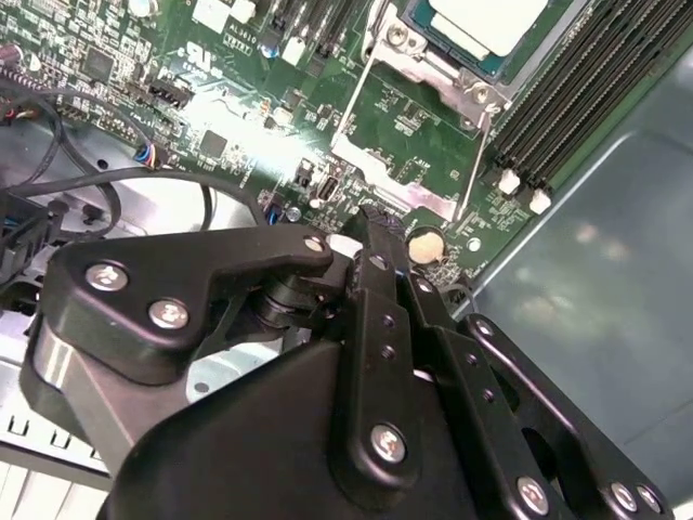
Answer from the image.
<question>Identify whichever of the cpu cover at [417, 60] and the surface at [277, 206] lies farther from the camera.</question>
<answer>The surface at [277, 206] sits farther back.</answer>
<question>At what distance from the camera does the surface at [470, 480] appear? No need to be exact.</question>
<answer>Looks like 0.07 metres.</answer>
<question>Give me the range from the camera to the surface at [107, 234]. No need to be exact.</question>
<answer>About 0.25 metres from the camera.</answer>
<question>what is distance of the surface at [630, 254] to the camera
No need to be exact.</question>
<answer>0.17 metres.</answer>
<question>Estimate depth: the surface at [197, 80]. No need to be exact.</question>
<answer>I'd say 0.19 metres.</answer>
